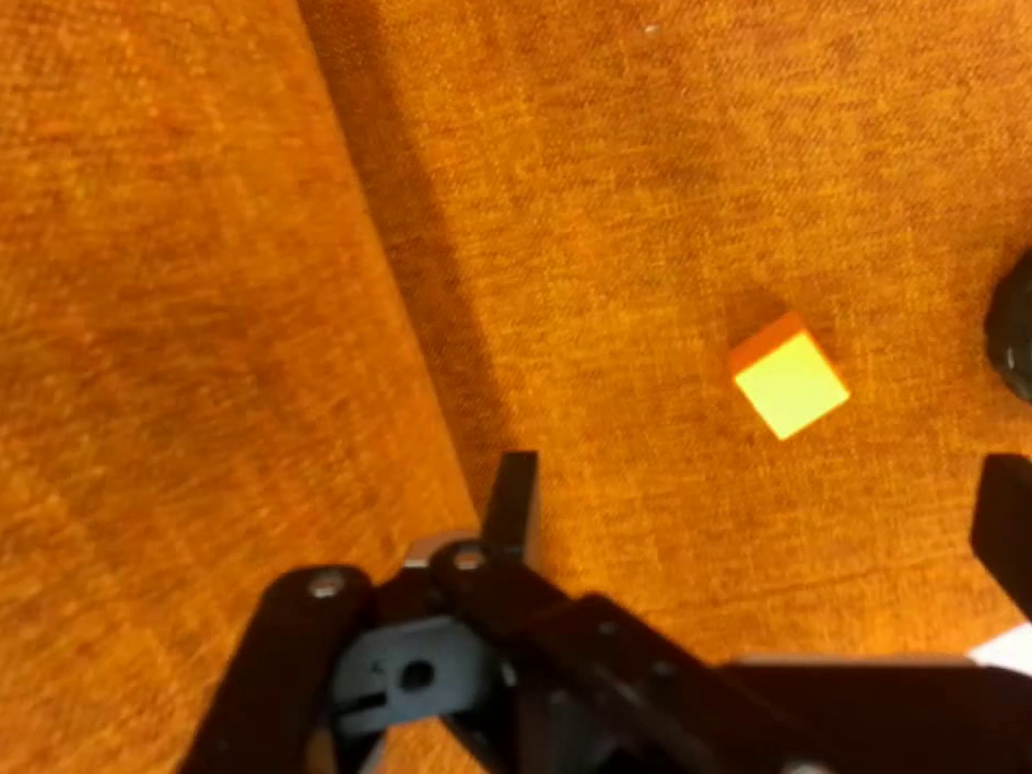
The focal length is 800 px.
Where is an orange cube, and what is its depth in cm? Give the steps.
Location: (792, 383)
Edge pixels: (756, 333), (813, 422)
Apparent size = sqrt((813 - 756)^2 + (422 - 333)^2) = 106 px
Actual size ≈ 3.2 cm
Distance from the camera = focal length * actual size / apparent size = 800 * 3.2 / 106 = 24.2 cm
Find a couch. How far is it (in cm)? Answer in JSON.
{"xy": [613, 207], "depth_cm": 24.8}
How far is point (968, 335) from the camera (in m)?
0.253
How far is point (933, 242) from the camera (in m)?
0.245
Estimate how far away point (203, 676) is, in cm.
15.4
